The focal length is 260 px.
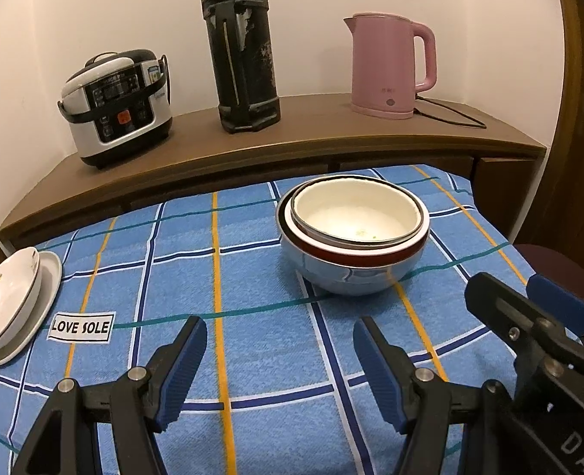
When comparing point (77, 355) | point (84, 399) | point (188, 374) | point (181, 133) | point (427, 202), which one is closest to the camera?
point (84, 399)

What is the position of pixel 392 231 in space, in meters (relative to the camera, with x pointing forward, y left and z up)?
(0.238, -0.096, 0.006)

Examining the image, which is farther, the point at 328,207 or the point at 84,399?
the point at 328,207

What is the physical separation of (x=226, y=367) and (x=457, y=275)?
9.00 inches

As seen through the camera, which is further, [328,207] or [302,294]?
[328,207]

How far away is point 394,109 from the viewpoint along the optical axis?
0.464 meters

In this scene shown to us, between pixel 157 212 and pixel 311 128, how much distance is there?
281 mm

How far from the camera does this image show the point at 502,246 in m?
0.248

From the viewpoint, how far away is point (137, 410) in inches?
2.02

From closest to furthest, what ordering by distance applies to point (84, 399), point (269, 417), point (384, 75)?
point (84, 399), point (269, 417), point (384, 75)

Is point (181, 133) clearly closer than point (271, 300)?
No

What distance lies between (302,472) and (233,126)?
18.49 inches

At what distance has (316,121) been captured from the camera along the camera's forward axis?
0.457m

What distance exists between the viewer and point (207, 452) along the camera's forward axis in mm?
121

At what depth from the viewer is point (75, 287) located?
23.2 cm

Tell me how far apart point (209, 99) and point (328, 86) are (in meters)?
0.345

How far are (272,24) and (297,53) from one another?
11.3cm

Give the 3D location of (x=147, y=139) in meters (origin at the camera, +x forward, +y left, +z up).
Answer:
(0.408, 0.260, 0.182)

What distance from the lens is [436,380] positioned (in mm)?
67

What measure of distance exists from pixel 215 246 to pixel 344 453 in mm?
227

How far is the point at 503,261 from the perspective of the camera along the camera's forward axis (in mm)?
233

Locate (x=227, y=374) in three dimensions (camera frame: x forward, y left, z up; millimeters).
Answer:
(170, 46, -99)

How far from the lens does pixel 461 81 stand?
28.01 inches
